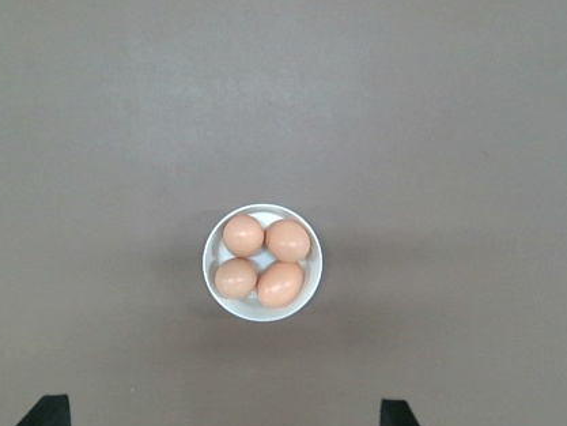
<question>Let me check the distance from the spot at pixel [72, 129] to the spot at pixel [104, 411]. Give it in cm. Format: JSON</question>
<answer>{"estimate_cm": 31.3}</answer>
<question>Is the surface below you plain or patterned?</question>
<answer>Plain, with soft shadows</answer>
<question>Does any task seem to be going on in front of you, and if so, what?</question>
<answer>Nothing is clearly being done yet, but I may be about to handle the eggs in the bowl.</answer>
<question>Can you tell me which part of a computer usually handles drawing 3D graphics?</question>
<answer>The graphics card, or GPU</answer>
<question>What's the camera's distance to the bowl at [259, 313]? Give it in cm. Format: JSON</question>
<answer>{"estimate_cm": 53.8}</answer>
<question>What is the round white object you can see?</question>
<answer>It's a small white bowl.</answer>
